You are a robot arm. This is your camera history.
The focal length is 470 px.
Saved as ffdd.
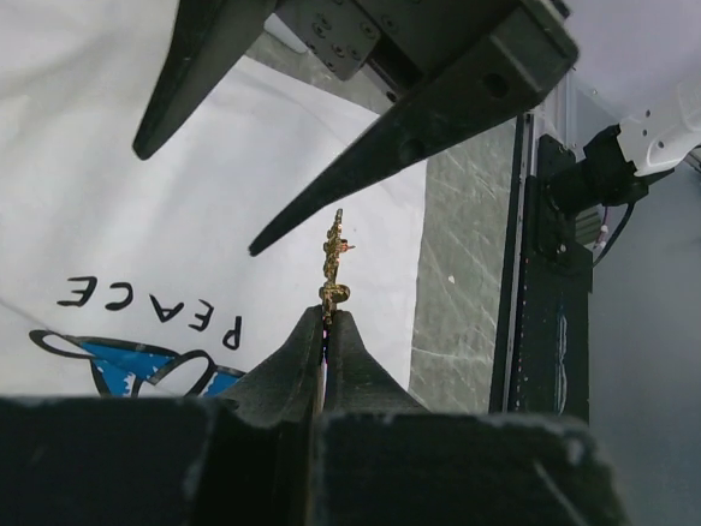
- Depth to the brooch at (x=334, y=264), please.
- 14.1 centimeters.
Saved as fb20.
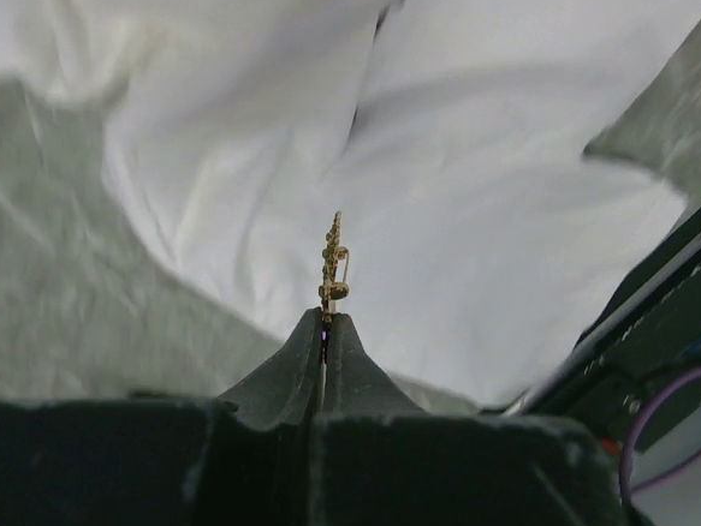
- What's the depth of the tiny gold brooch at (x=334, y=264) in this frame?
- 14.4 centimeters.
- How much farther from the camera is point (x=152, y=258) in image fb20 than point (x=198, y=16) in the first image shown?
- 12.4 centimeters.
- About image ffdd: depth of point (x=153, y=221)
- 38.0 centimeters.
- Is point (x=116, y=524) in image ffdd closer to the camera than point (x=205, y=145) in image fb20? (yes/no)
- Yes.
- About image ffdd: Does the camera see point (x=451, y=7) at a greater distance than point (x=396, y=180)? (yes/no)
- No.
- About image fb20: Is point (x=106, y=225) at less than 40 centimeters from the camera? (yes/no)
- Yes.
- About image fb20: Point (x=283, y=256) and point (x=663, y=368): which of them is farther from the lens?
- Point (x=663, y=368).
